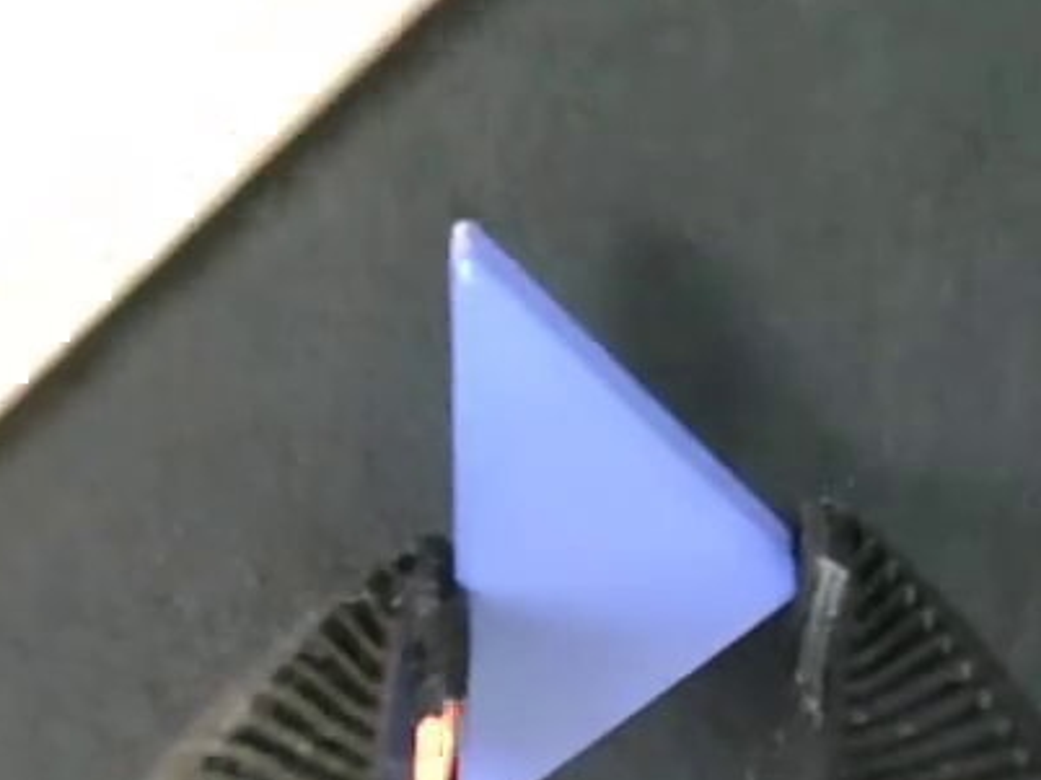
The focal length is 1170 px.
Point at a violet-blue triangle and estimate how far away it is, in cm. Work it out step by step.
Location: (576, 516)
Opposite edges: (453, 526), (779, 519)
Size in the image = √((779 - 453)² + (526 - 519)²) = 326 px
Real size ≈ 3.5 cm
Distance = focal length · real size / size in the image = 1170 · 3.5 / 326 = 12.6 cm
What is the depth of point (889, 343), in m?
0.130
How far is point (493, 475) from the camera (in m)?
0.122
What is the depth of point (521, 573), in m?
0.126
